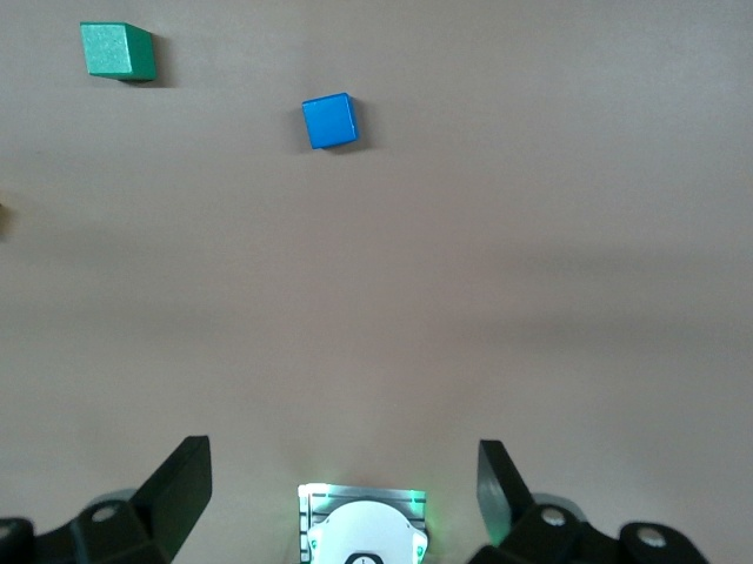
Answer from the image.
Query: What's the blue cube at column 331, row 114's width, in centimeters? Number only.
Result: 5.1
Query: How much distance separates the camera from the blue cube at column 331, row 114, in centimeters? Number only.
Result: 47.7
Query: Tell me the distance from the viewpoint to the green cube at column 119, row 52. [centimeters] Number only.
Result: 46.6
